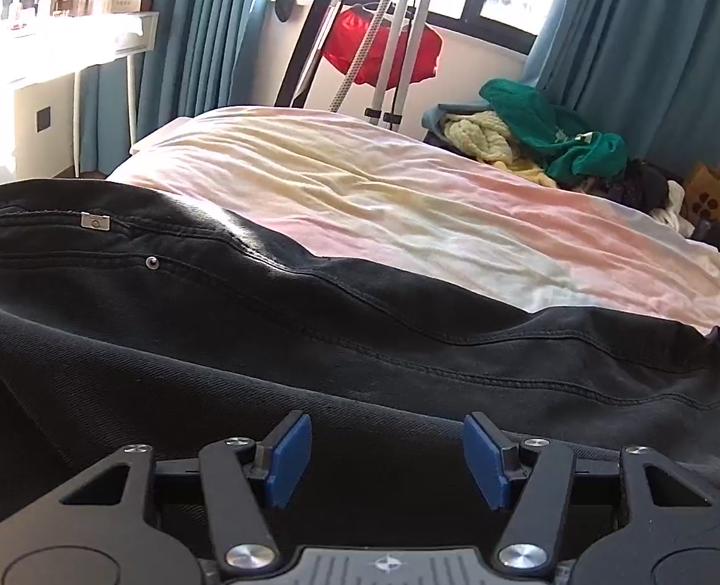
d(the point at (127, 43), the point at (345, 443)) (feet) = 5.9
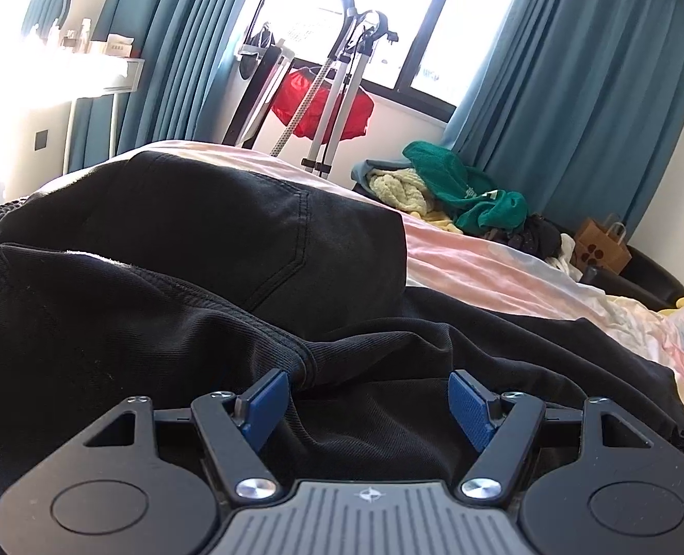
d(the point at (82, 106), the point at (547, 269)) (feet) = 7.2
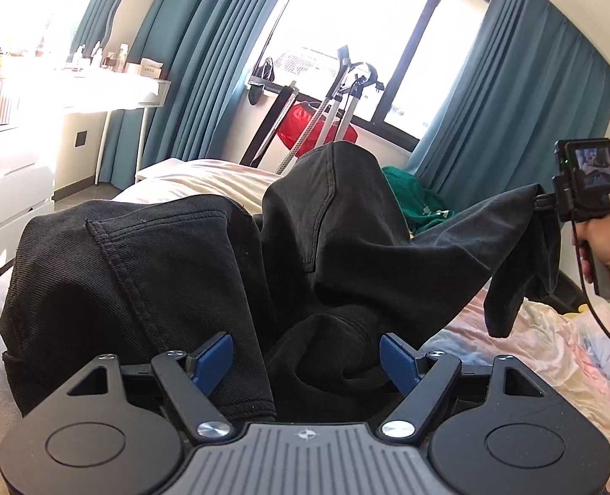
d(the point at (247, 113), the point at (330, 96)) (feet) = 2.5
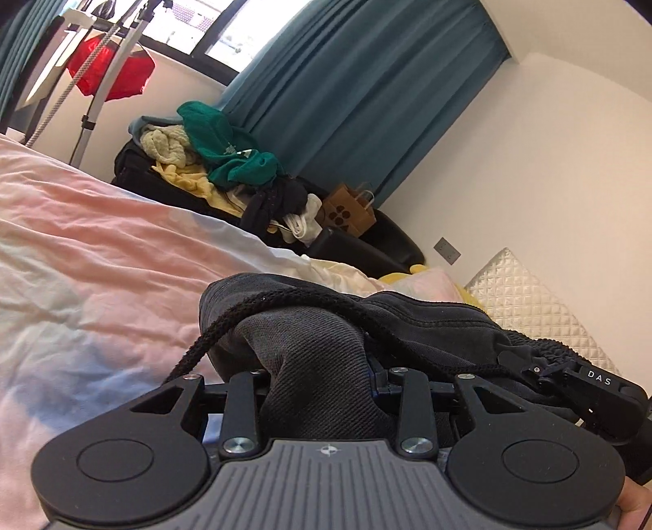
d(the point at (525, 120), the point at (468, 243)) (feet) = 3.1
